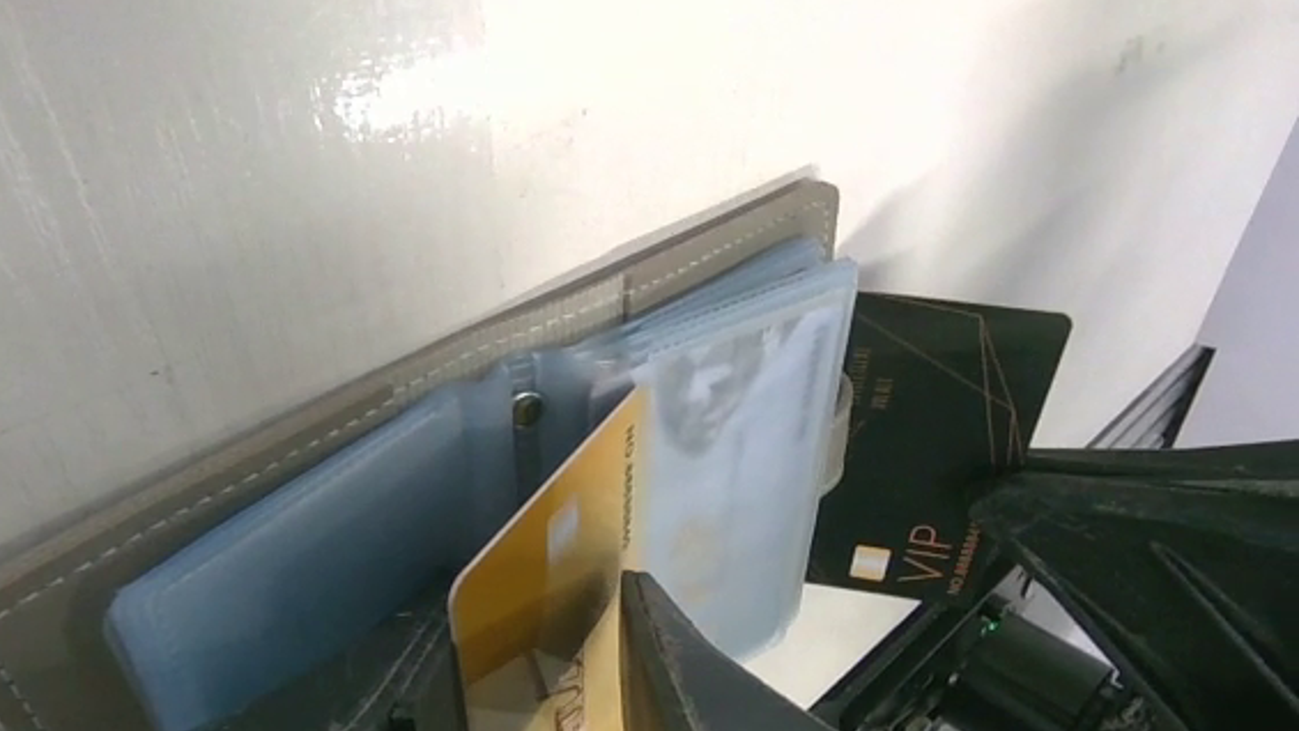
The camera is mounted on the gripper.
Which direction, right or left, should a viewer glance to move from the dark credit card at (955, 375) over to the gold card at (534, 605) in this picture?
left
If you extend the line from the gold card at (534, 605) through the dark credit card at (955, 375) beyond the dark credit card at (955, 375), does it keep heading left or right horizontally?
right
